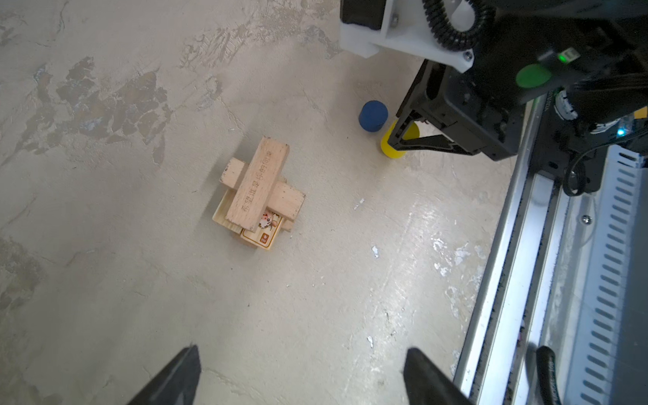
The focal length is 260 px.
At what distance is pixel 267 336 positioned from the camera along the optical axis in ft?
0.832

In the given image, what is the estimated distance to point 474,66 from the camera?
0.168m

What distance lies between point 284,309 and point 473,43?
250 mm

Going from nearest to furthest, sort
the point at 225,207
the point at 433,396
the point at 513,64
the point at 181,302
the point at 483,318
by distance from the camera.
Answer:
the point at 433,396
the point at 513,64
the point at 225,207
the point at 181,302
the point at 483,318

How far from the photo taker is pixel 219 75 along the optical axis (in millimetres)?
303

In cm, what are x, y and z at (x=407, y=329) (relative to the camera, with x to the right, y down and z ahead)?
(8.1, 11.7, 26.9)

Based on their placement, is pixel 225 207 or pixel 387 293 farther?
pixel 387 293

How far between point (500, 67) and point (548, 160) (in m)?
0.217

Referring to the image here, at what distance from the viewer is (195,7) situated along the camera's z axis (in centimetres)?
31.9

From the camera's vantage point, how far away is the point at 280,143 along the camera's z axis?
0.713ft

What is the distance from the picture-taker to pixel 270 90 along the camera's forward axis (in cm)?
30.6

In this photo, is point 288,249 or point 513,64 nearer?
point 513,64

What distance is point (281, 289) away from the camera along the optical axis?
26.3 centimetres

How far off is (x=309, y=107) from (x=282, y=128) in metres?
0.042

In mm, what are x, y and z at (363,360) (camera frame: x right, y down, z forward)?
(36, 141, 259)

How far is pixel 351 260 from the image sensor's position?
27.6cm

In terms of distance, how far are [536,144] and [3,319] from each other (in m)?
0.593

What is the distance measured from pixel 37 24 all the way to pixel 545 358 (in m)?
0.677

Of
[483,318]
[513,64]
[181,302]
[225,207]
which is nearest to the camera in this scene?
[513,64]

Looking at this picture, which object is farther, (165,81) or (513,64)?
(165,81)

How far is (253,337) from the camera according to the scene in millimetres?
252

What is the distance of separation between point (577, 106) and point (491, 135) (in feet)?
0.777

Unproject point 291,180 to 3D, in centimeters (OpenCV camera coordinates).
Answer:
(-3.8, -2.4, 28.6)
